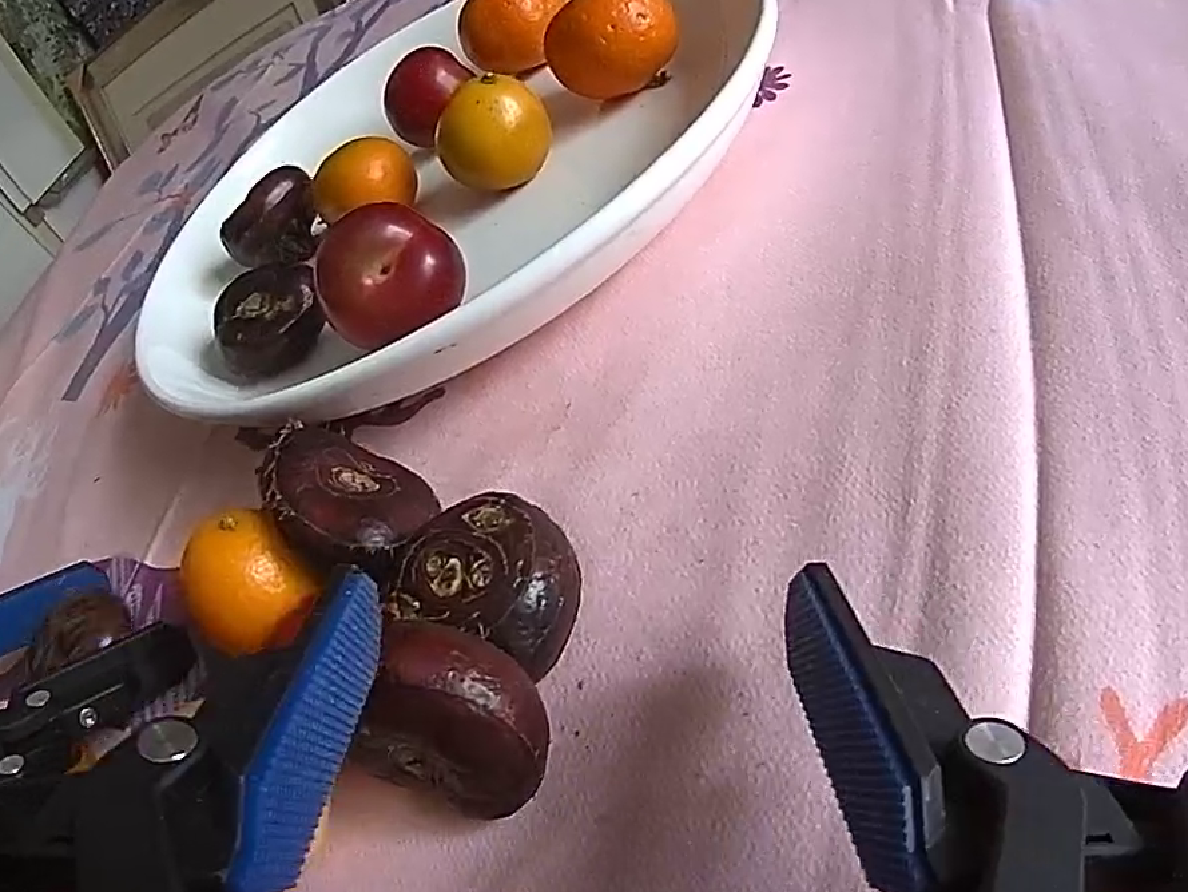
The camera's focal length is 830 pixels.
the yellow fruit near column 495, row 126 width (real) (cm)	4
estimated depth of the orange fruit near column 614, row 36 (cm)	25
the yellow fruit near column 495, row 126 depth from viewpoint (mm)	245
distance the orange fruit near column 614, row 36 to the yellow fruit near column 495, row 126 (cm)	5
